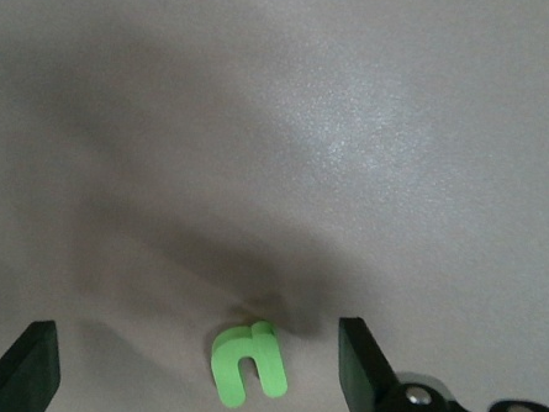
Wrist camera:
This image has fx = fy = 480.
Q: lateral offset of the small green letter at (226, 364) from the end effector's fingertips. Measure in cm.
1 centimeter to the right
